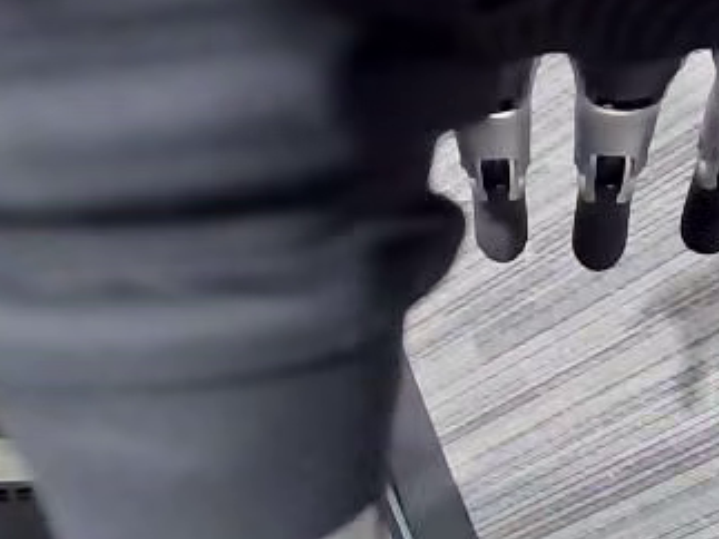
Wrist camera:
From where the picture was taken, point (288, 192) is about 6.9 centimeters away.
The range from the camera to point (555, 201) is 61.3 centimeters.
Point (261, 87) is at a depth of 6.4 centimeters.
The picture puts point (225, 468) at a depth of 9.0 centimeters.
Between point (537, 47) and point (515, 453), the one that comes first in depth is point (537, 47).
